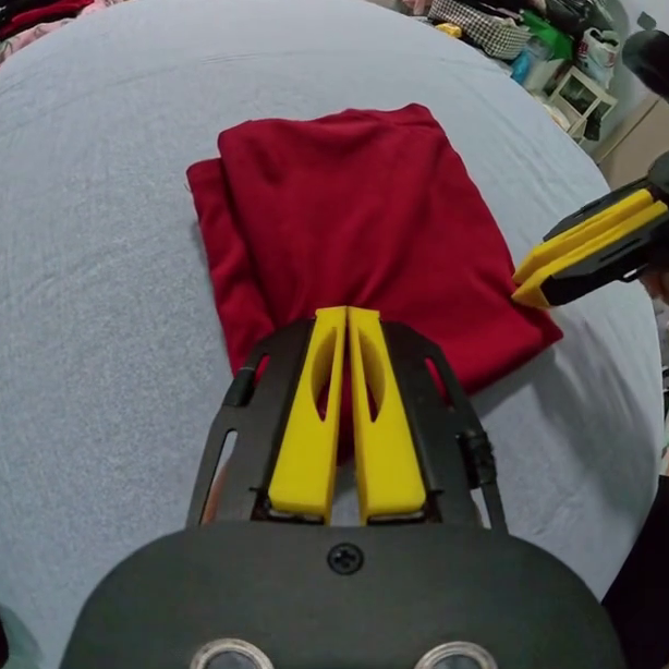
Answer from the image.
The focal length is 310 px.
Prompt: Compute the depth of point <405, 185> in camera coordinates.
Response: Approx. 7.7 inches

Prompt: Is the gap between the camera and point <253, 415> smaller than 1 inch? Reply YES or NO.
Response: NO

Prompt: Of point <316, 450> and point <300, 107>, which has the smaller depth?
Response: Point <316, 450>

Prompt: Need depth of point <93, 360> from the camera.
Response: Approx. 5.6 inches

Prompt: From this vantage point, how far off is point <518, 484>?
Response: Approx. 6.4 inches

